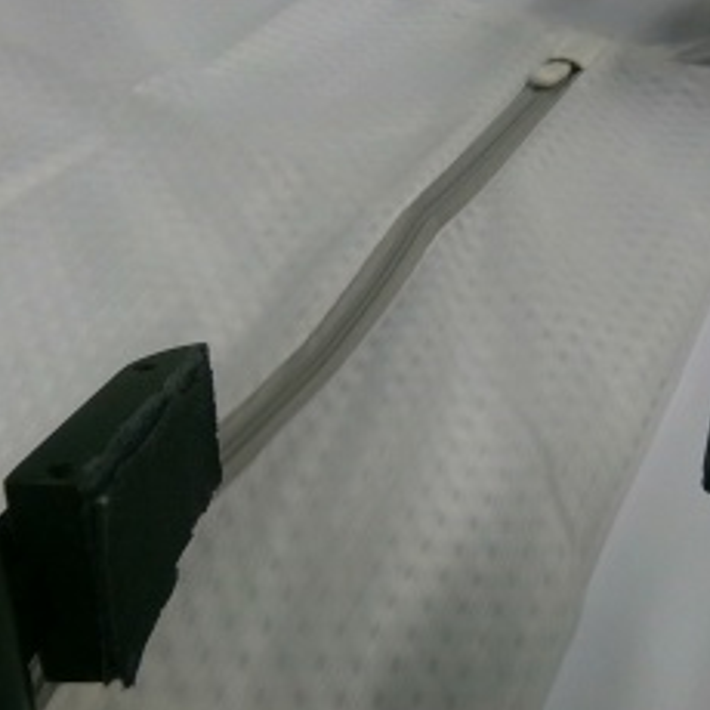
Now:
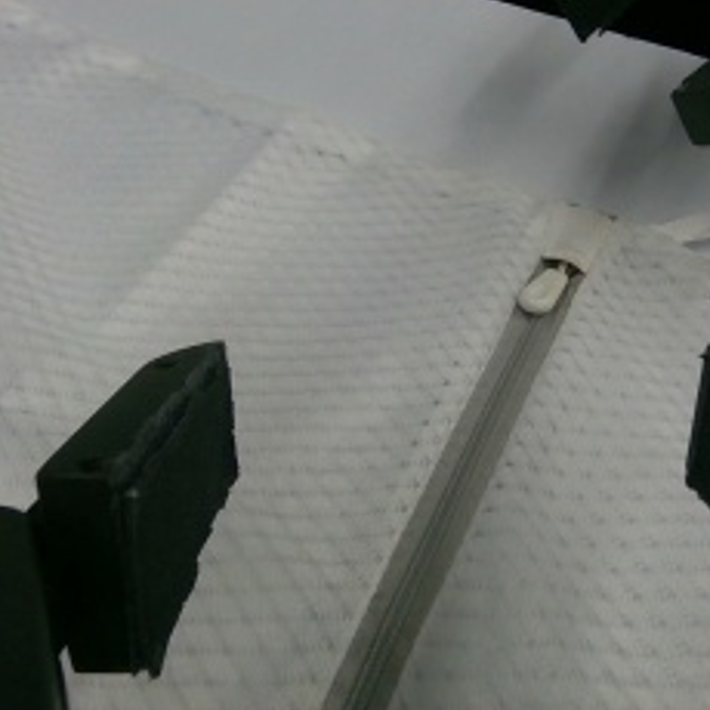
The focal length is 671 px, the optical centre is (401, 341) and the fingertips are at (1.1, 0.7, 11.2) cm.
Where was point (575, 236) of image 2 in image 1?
[579, 44]
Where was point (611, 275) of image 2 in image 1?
[606, 73]
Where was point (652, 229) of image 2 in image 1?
[644, 48]
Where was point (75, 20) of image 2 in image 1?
out of view
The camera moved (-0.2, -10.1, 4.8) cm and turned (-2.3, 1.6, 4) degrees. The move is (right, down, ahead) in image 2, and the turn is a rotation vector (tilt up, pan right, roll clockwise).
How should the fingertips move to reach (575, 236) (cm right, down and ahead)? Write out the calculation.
In image 1: (579, 44)
Lens distortion: small
With the camera's turn undone = (579, 44) rotated by (2.3, -1.6, -4) degrees = (540, 2)
Disparity in y = 2 - 236 = -234 px
Pixels from centre = 2 - 341 = -339 px
Depth = (focal length * move down - pixels from centre * move ahead) / disparity = (671 * (-10.1) - (-339) * 4.8) / (-234) = (-6777.1 - (-1627.2)) / (-234) = -5149.9 / (-234) = 22.0 cm
Right of the camera = (x - centre x) * depth / focal length = (575 - 401) * 22.0 / 671 = 5.7 cm
Down from the camera = (y - centre y) * depth / focal length = (236 - 341) * 22.0 / 671 = -3.4 cm
From the fingertips = (right, down, depth) - fingertips = (5.7, -3.4, 22.0) - (1.1, 0.7, 11.2) = (4.6, -4.1, 10.8) cm
Would closing now pinch that exact spot? no
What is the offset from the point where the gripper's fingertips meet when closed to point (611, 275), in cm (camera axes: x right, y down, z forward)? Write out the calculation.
In image 1: (606, 73)
Lens distortion: small
With the camera's turn undone = (606, 73) rotated by (2.3, -1.6, -4) degrees = (569, 30)
Disparity in y = 30 - 275 = -245 px
Pixels from centre = 30 - 341 = -311 px
Depth = (focal length * move down - pixels from centre * move ahead) / disparity = (671 * (-10.1) - (-311) * 4.8) / (-245) = (-6777.1 - (-1492.8)) / (-245) = -5284.3 / (-245) = 21.6 cm
Right of the camera = (x - centre x) * depth / focal length = (611 - 401) * 21.6 / 671 = 6.8 cm
Down from the camera = (y - centre y) * depth / focal length = (275 - 341) * 21.6 / 671 = -2.1 cm
From the fingertips = (right, down, depth) - fingertips = (6.8, -2.1, 21.6) - (1.1, 0.7, 11.2) = (5.7, -2.8, 10.4) cm
Would closing now pinch that exact spot? no
